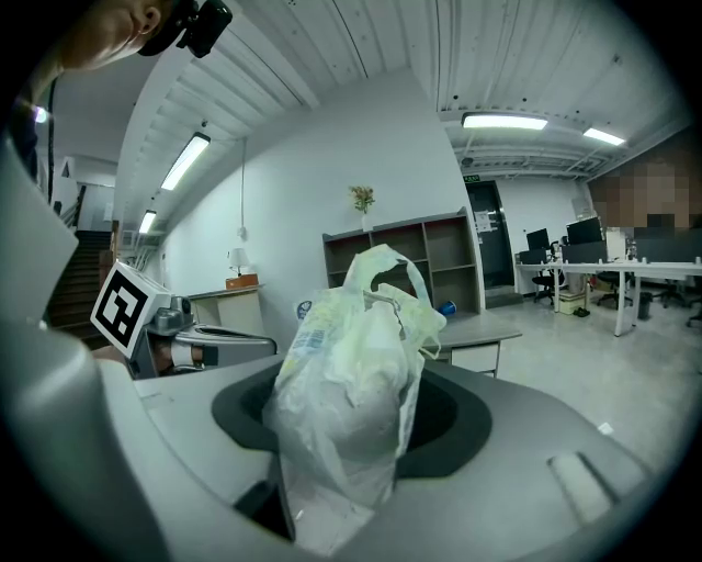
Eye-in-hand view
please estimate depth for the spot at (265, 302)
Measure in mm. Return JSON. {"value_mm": 1431}
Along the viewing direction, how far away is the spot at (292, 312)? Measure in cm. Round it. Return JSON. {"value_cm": 133}
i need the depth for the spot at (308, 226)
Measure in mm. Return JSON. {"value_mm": 1238}
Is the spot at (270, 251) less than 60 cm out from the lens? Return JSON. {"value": false}
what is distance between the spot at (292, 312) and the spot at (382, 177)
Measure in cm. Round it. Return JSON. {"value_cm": 125}
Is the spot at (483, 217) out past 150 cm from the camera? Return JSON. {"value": true}
